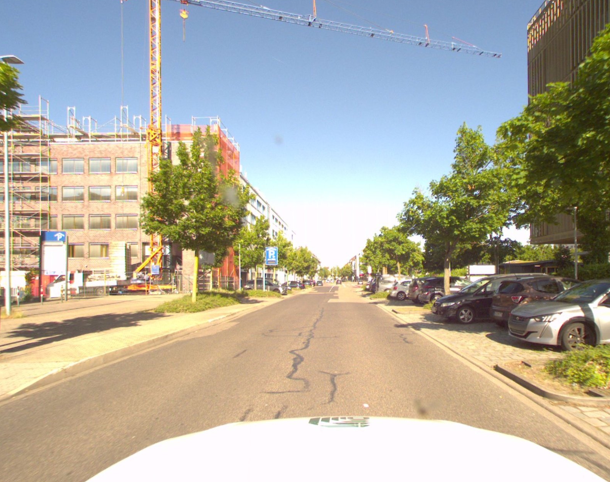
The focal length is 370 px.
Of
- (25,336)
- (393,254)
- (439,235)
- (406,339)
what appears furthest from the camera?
(393,254)

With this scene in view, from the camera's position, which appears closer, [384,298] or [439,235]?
[439,235]

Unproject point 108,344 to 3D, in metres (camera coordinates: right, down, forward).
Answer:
(-4.32, 2.29, 8.47)

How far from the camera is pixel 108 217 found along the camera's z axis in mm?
43916

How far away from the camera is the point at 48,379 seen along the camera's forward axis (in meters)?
5.99

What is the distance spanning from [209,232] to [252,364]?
13.0 metres

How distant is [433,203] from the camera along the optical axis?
50.2 ft

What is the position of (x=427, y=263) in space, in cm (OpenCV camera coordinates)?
(2438, 440, 7183)

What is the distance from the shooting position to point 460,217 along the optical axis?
15.0m

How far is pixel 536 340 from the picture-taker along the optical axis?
22.9ft

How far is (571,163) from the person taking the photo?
240 inches

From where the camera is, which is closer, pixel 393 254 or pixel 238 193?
pixel 238 193

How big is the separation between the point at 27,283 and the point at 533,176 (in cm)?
3885

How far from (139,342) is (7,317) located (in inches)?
336

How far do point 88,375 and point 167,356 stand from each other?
5.30 feet

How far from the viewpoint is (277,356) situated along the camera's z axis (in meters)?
7.20

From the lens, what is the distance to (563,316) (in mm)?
6767

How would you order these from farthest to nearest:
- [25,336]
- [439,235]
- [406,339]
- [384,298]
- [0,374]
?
[384,298], [439,235], [25,336], [406,339], [0,374]

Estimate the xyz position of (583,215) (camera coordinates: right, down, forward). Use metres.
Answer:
(14.40, -1.30, 18.30)

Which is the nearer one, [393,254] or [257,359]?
[257,359]

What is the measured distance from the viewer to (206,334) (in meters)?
11.0

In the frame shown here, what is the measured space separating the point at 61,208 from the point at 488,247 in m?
50.0

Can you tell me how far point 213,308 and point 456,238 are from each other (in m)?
12.1
